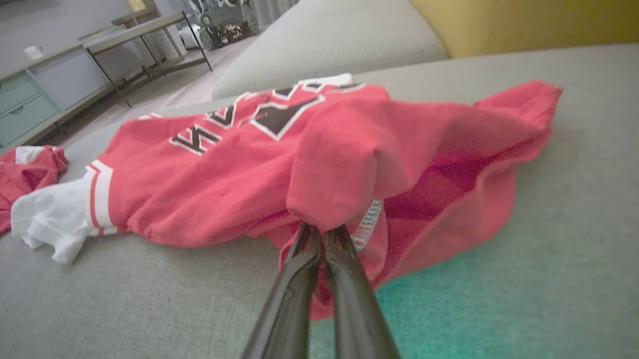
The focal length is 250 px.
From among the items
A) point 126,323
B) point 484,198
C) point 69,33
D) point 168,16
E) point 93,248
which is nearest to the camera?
point 484,198

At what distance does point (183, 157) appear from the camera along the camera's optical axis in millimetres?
207

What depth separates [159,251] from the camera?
178 millimetres

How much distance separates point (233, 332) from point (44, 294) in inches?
7.04

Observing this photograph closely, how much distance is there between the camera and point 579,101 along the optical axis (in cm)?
18.6

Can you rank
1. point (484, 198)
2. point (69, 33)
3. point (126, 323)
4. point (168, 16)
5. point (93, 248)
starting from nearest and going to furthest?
point (484, 198) < point (126, 323) < point (93, 248) < point (168, 16) < point (69, 33)

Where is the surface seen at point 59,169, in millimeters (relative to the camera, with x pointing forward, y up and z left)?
(325, 42, 360)

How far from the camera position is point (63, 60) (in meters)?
1.709

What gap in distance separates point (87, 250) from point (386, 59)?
0.540m

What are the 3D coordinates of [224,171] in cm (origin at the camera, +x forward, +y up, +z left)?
(16.1, 1.8, 6.2)

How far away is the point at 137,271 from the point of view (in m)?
0.171

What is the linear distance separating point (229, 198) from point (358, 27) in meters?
0.608

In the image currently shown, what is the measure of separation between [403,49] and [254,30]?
3.062 meters

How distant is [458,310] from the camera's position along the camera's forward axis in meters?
0.111

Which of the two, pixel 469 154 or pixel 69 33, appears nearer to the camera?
pixel 469 154

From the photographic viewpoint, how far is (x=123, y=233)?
200 millimetres

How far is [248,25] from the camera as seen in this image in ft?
9.096

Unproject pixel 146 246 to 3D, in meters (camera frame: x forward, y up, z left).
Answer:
(0.185, -0.036, 0.132)

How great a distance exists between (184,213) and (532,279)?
188mm

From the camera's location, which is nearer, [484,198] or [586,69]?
[484,198]

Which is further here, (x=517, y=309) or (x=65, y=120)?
(x=65, y=120)

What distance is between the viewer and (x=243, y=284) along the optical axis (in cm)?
14.5

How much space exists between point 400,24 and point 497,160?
22.45 inches
